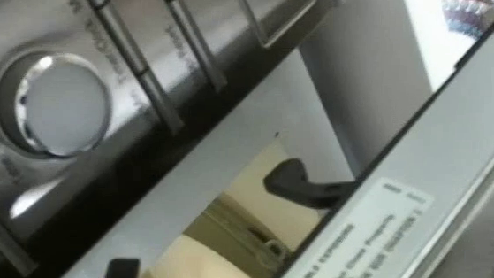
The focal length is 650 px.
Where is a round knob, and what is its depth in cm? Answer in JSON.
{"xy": [51, 103], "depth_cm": 16.5}
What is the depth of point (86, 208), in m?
0.188
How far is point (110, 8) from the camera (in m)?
0.181
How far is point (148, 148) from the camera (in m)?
0.197
